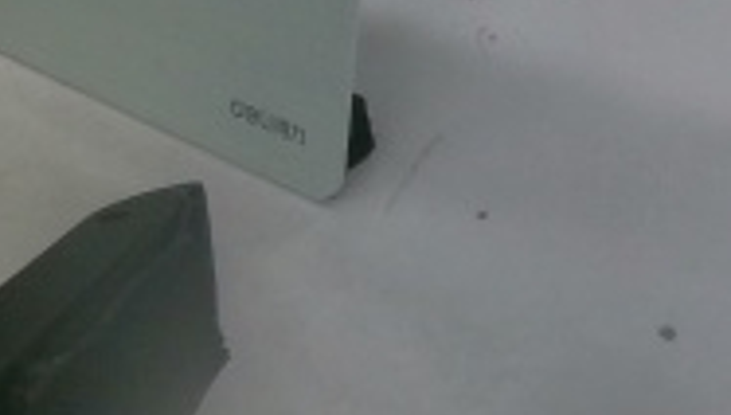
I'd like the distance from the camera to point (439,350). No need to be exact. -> approximately 0.16 m
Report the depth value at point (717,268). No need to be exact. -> approximately 0.16 m
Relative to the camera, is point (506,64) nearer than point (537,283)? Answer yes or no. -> no
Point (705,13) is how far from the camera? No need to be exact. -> approximately 0.21 m
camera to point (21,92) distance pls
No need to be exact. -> approximately 0.23 m
